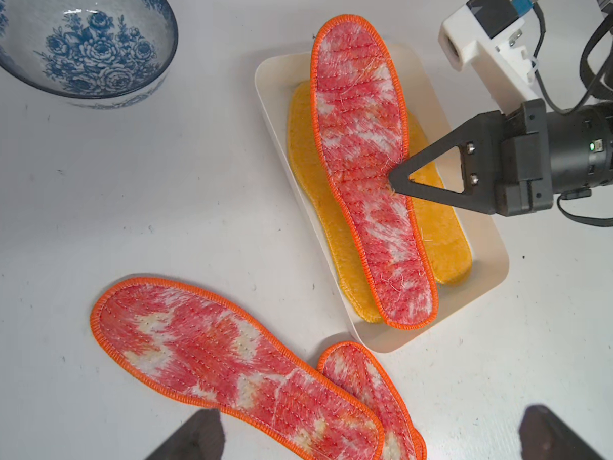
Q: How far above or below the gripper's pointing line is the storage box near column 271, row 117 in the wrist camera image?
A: up 0.6 in
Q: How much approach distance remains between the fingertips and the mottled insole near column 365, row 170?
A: 8.3 in
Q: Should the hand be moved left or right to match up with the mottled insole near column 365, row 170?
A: right
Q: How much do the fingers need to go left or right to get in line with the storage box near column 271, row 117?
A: left 3.1 in
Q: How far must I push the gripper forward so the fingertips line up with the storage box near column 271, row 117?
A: 11.6 in
